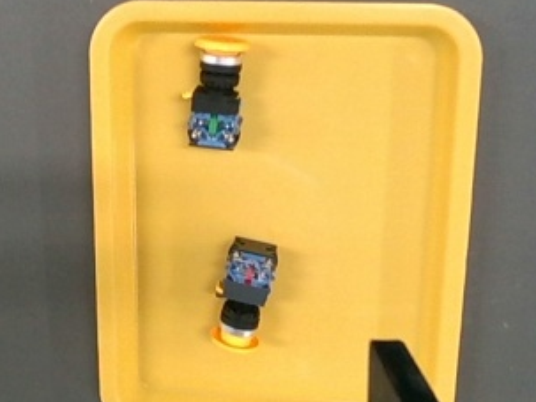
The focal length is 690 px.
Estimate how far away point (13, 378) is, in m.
0.573
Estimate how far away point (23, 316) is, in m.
0.561
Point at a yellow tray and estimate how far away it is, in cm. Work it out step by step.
Location: (349, 172)
Edge pixels: (97, 223), (468, 229)
Span in pixels = sqrt((468 - 97)^2 + (229 - 223)^2) = 371 px
True span: about 26.4 cm
Distance = focal length * true span / span in pixels = 690 * 26.4 / 371 = 49.1 cm
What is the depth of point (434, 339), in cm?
49.8
